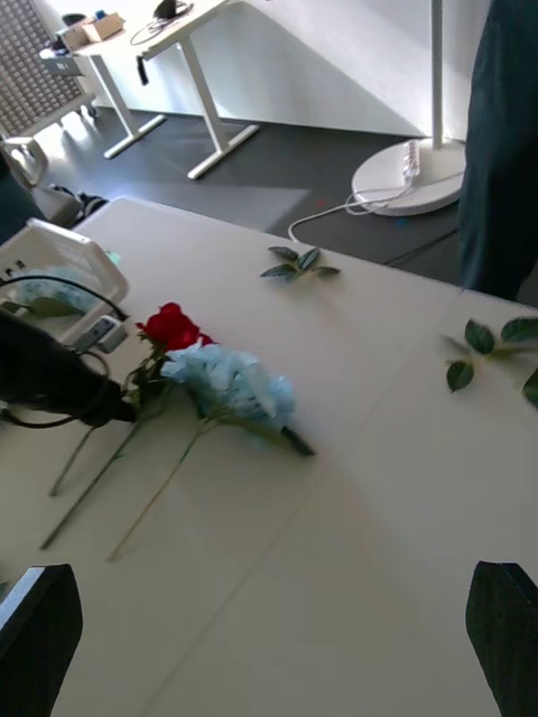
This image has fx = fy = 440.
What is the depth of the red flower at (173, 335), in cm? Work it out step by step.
Real size ~ 6.1 cm
Endpoints: (160, 349), (190, 319)
Size in pixels = sqrt((190 - 160)**2 + (349 - 319)**2) = 42 px
Distance from the camera = focal length * real size / size in pixels = 440 * 6.1 / 42 = 63.9 cm
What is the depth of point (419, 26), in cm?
181.8
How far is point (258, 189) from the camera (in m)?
2.41
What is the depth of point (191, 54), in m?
2.38
